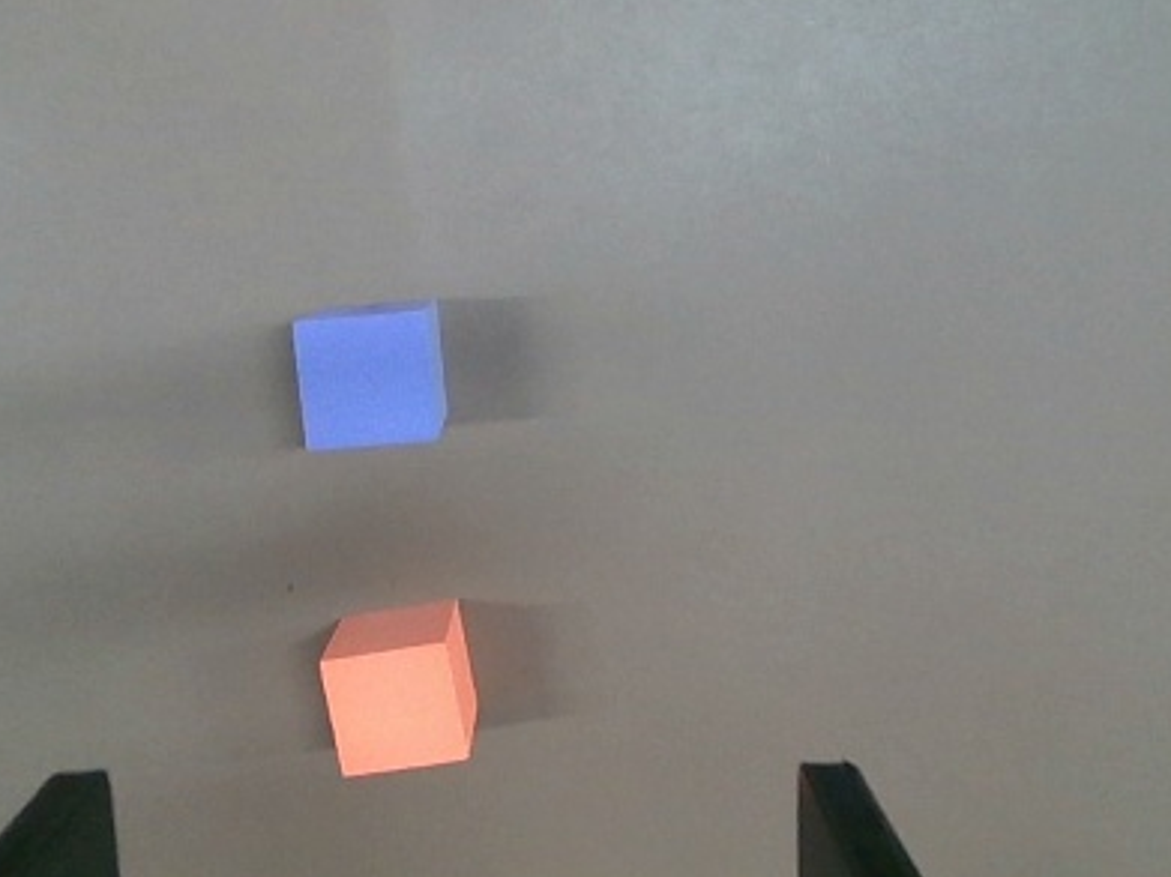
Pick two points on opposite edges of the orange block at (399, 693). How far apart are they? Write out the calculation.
Real span ≈ 7.6 cm
Endpoints: (387, 612), (410, 766)
Span in pixels = √((410 - 387)² + (766 - 612)²) = 156 px
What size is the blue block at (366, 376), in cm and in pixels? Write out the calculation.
Real span ≈ 6.4 cm
Endpoints: (300, 383), (440, 370)
Span in pixels = √((440 - 300)² + (383 - 370)²) = 141 px
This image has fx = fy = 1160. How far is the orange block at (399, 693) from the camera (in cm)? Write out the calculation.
Distance = focal length · real span / span in pixels = 1160 · 7.6 / 156 = 56.5 cm
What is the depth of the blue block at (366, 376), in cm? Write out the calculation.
Distance = focal length · real span / span in pixels = 1160 · 6.4 / 141 = 52.7 cm
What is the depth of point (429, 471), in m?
0.590
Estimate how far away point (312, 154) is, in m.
0.566
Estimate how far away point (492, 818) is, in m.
0.621
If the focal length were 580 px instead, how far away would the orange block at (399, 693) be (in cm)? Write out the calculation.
Distance = focal length · real span / span in pixels = 580 · 7.6 / 156 = 28.3 cm
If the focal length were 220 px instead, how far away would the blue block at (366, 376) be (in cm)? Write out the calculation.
Distance = focal length · real span / span in pixels = 220 · 6.4 / 141 = 10.0 cm
